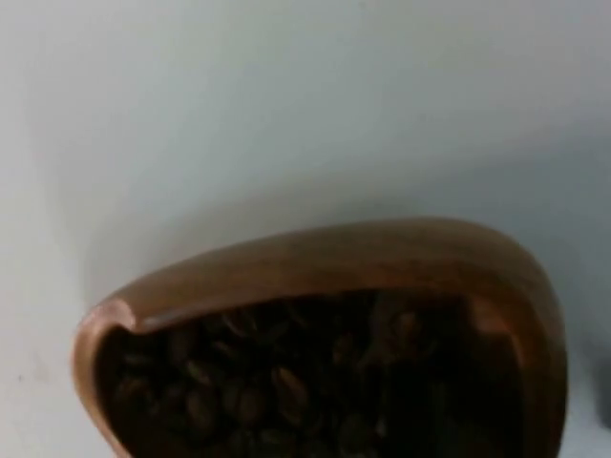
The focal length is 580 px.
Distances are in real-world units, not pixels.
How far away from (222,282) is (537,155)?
2.49 inches

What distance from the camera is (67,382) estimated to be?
0.14 m

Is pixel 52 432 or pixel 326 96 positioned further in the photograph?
pixel 52 432

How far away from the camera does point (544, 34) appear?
10.5 centimetres

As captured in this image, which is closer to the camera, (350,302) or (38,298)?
(350,302)

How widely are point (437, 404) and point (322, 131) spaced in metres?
0.06

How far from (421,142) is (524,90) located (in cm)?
2.0

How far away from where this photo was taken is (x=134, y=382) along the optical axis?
0.378 ft

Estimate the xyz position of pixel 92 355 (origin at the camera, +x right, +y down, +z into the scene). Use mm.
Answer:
(-41, 21, 112)

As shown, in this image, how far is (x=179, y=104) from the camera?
0.388 ft

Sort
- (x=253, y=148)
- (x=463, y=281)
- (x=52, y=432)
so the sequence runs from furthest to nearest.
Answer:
(x=52, y=432), (x=253, y=148), (x=463, y=281)

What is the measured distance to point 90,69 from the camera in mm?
119

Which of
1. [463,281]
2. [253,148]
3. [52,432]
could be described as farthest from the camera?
[52,432]

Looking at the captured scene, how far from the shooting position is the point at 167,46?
11.6 cm

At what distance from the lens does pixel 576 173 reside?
0.11 m

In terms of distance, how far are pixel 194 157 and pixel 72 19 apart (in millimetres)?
36

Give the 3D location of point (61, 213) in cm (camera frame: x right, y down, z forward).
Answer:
(-5.3, -0.7, 12.9)

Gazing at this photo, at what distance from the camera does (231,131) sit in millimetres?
118

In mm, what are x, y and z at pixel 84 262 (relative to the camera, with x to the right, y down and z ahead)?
(-49, 4, 131)

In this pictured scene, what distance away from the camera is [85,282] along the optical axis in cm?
13.2

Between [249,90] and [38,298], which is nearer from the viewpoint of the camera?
[249,90]

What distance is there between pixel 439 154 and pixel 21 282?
9.7cm

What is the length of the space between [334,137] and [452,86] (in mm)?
24
